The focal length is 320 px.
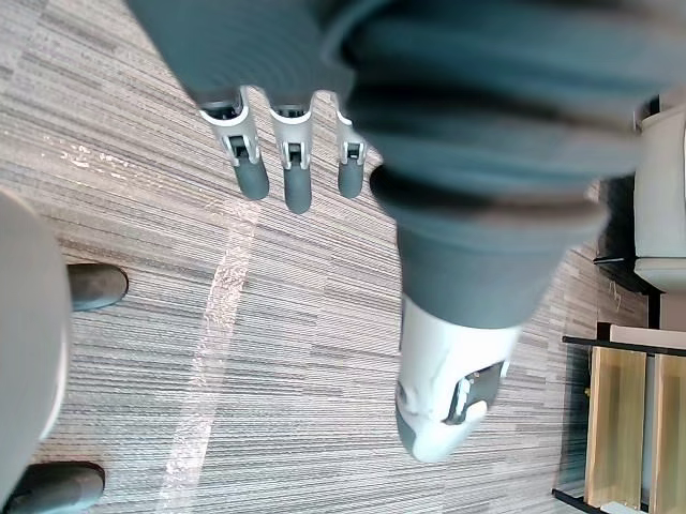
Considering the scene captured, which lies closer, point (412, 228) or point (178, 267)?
point (412, 228)

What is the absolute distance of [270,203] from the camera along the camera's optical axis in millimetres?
637

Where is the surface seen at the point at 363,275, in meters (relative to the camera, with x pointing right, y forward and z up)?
(0.034, 0.749, -0.025)

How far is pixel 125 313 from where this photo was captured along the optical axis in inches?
19.82

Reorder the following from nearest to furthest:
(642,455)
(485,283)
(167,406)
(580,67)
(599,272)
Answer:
(580,67)
(485,283)
(167,406)
(642,455)
(599,272)

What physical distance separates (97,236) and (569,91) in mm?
599

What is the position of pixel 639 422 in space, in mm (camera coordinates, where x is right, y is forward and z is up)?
(1026, 1134, -559)

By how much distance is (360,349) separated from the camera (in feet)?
2.409

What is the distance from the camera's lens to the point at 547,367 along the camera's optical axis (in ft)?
3.799

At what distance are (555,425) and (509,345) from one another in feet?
4.631

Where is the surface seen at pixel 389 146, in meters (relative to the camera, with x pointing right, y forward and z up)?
(0.008, 0.060, 0.022)

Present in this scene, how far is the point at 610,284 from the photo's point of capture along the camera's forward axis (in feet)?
4.898

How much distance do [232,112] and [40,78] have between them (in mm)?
566

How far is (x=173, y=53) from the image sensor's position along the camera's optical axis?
0.227ft

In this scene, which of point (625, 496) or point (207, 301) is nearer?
point (207, 301)

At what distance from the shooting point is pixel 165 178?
53.9 cm

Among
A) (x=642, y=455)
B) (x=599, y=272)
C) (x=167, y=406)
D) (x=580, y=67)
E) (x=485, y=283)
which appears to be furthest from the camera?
(x=599, y=272)

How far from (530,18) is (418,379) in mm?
75

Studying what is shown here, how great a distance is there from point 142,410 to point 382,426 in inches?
19.45

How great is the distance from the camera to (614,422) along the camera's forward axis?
46.26 inches

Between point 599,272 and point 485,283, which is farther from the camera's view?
point 599,272

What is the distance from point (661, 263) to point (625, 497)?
86.2 cm

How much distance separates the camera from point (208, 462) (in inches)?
22.01
